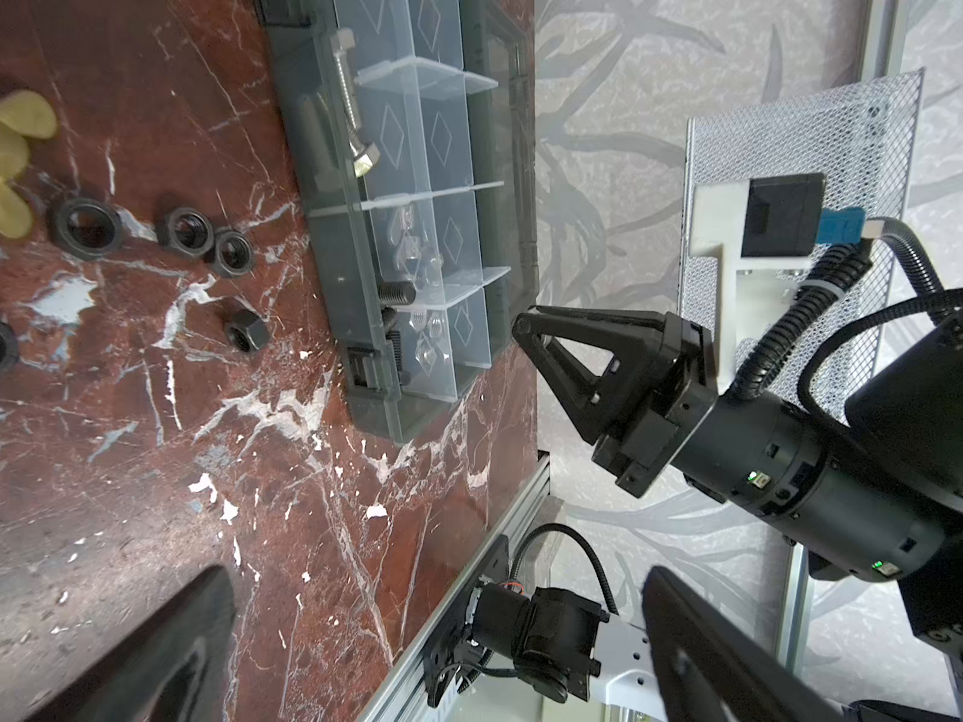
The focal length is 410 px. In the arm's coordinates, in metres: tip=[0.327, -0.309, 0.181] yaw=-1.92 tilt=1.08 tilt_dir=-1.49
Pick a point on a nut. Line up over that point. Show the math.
Nut: at (185, 231)
Spot straight below the gripper: (118, 465)
Error right in the picture: about 0.033 m
Error up in the picture: about 0.100 m
Picture right, in the arm's axes = (cos(yaw), sin(yaw)) = (cos(-1.92), sin(-1.92)) = (-0.342, -0.940)
Picture up, in the arm's axes = (-sin(yaw), cos(yaw)) = (0.940, -0.342)
Move = error right * picture right + error up * picture up = 0.033 * (-0.342, -0.940) + 0.100 * (0.940, -0.342) = (0.083, -0.065) m
New position = tip + move = (0.327, -0.309) + (0.083, -0.065) = (0.410, -0.374) m
Length of the move = sqrt(0.083^2 + (-0.065)^2) = 0.105 m
Lined up already (within 0.02 m)? 0.105 >= 0.02, so no
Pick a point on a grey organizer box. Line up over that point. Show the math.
Grey organizer box: at (393, 224)
Spot straight below the gripper: (118, 465)
Error right in the picture: about 0.162 m
Error up in the picture: about 0.124 m
Picture right, in the arm's axes = (cos(yaw), sin(yaw)) = (cos(-1.92), sin(-1.92)) = (-0.342, -0.940)
Picture up, in the arm's axes = (-sin(yaw), cos(yaw)) = (0.940, -0.342)
Move = error right * picture right + error up * picture up = 0.162 * (-0.342, -0.940) + 0.124 * (0.940, -0.342) = (0.061, -0.195) m
New position = tip + move = (0.327, -0.309) + (0.061, -0.195) = (0.388, -0.504) m
Length of the move = sqrt(0.061^2 + (-0.195)^2) = 0.204 m
Lined up already (within 0.02 m)? 0.204 >= 0.02, so no
